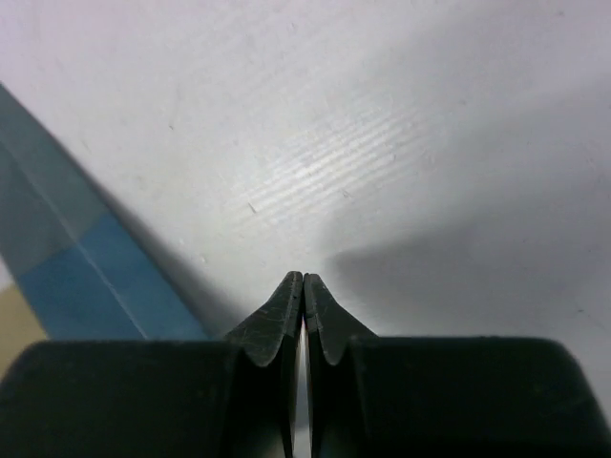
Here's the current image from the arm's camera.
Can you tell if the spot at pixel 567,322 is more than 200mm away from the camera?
no
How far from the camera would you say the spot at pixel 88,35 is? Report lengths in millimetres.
183mm
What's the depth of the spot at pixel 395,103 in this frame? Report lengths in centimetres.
15cm
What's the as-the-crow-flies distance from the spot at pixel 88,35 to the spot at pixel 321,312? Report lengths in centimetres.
19cm
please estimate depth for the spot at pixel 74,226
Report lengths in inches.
8in
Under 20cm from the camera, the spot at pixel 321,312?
yes
